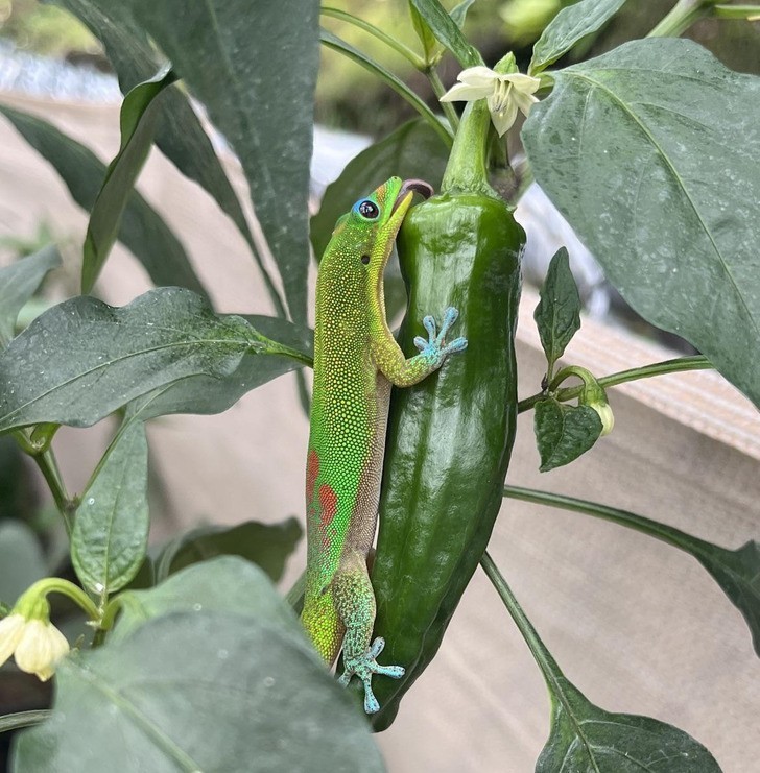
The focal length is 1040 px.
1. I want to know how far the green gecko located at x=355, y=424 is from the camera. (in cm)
It's about 16.2 centimeters away.
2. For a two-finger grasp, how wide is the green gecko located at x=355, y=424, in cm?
I'd say 1.1 centimeters.
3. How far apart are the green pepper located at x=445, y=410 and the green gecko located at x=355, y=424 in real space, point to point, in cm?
Looks like 3.1 centimeters.
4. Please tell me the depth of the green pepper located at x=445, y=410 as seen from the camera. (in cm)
Around 13.4 centimeters.
